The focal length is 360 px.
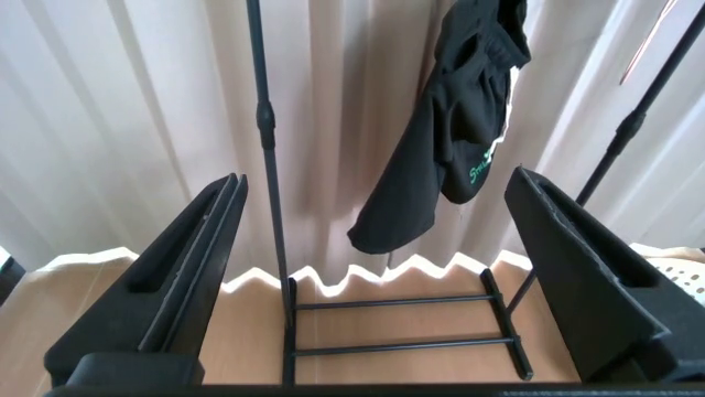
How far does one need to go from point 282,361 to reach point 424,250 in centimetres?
65.8

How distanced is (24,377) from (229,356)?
603 mm

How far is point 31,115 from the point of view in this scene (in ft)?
3.036

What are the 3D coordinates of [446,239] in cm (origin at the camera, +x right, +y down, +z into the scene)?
(35.9, 15.5, 132.8)

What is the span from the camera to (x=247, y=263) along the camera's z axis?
1366 millimetres

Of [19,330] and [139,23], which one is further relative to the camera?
[19,330]

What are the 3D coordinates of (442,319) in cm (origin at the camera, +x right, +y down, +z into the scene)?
(33.7, 44.0, 130.2)

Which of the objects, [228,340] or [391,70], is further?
[228,340]

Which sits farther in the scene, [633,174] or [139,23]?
[633,174]

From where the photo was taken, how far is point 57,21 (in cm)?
77.4

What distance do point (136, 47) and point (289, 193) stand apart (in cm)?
53.8

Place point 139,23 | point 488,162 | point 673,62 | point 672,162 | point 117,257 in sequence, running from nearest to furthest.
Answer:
point 673,62 < point 139,23 < point 488,162 < point 672,162 < point 117,257

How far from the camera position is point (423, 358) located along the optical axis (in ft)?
3.915

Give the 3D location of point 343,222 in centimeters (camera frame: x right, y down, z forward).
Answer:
(-2.0, 8.2, 121.0)

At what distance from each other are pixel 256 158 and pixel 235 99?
18.4 cm

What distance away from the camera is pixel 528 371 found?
1148 mm

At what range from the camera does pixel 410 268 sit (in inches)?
57.25

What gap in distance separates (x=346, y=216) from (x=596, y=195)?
0.866 meters

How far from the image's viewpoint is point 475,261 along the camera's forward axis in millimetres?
1466

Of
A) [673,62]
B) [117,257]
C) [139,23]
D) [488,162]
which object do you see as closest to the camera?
[673,62]

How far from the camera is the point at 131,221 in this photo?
4.004ft

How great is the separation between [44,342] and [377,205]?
50.32 inches

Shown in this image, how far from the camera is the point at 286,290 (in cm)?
105.7
